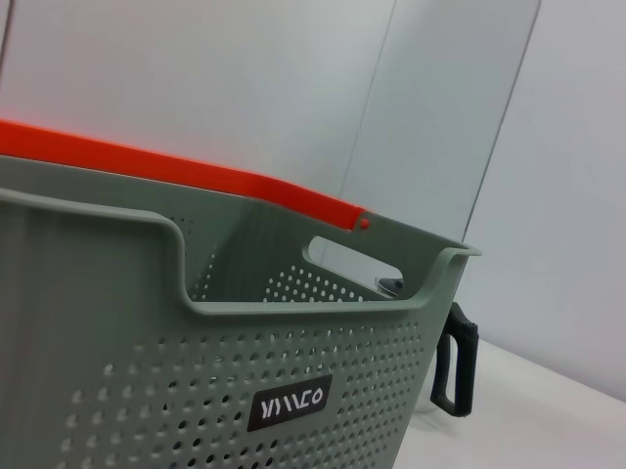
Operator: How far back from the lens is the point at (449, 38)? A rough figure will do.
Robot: 78 cm from the camera.
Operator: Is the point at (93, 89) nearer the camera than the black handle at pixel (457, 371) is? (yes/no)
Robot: Yes
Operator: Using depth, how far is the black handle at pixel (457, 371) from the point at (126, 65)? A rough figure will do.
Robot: ~40 cm
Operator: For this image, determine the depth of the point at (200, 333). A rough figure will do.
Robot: Its depth is about 25 cm.
